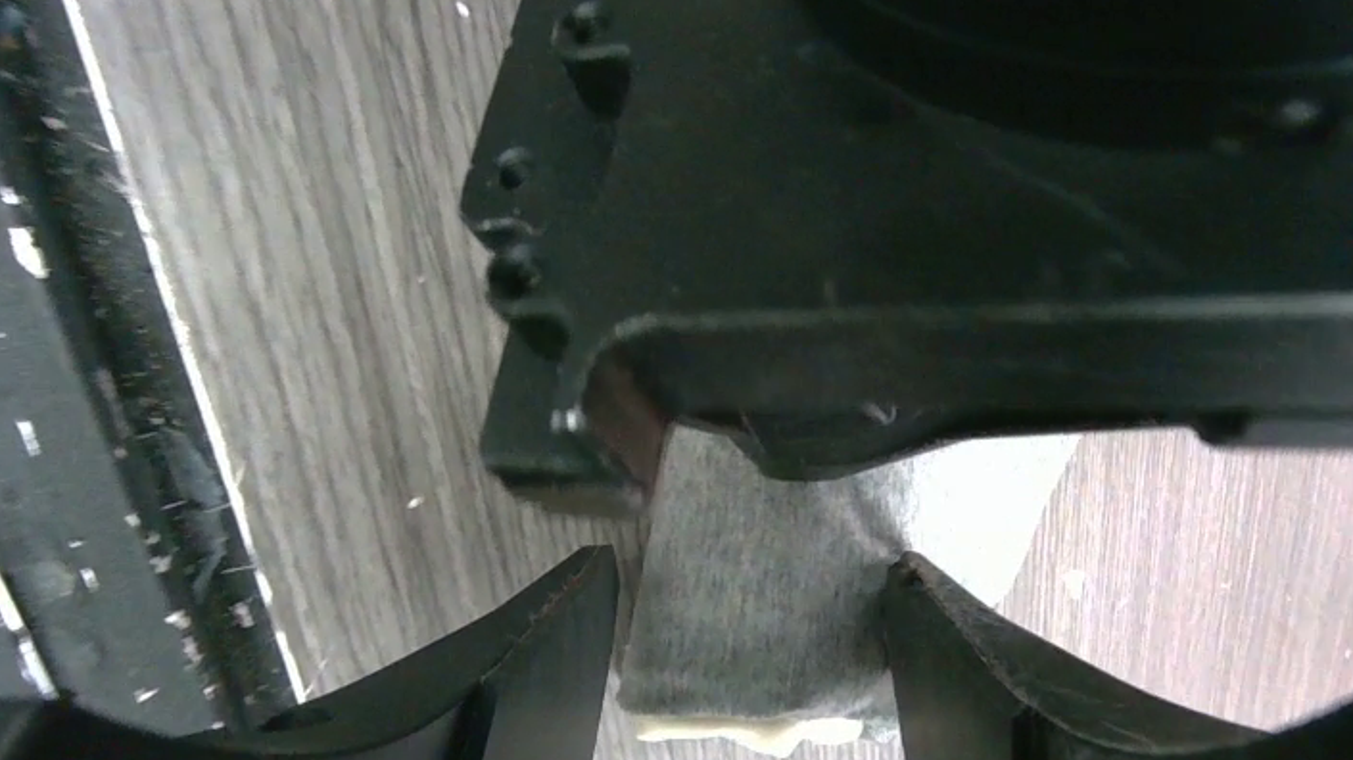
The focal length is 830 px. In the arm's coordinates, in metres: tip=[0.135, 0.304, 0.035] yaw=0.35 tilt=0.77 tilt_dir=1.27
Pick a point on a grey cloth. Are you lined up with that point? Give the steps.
Grey cloth: pixel (751, 647)
Going straight down, the gripper lands at: (744, 565)
Gap right in the image ≈ -0.002 m
Gap up in the image ≈ -0.013 m
Image right, in the arm's axes = (cos(yaw), sin(yaw)) = (cos(0.35), sin(0.35)) = (0.939, 0.343)
Image up, in the arm's axes = (-sin(yaw), cos(yaw)) = (-0.343, 0.939)
Move = gap right × image right + gap up × image up = -0.002 × (0.939, 0.343) + (-0.013) × (-0.343, 0.939) = (0.003, -0.013) m
Goal = tip + move = (0.135, 0.304) + (0.003, -0.013) = (0.138, 0.291) m
Distance to move = √(0.003² + (-0.013)²) = 0.013 m
Lined up (within 0.02 m)? 0.013 < 0.02, so yes
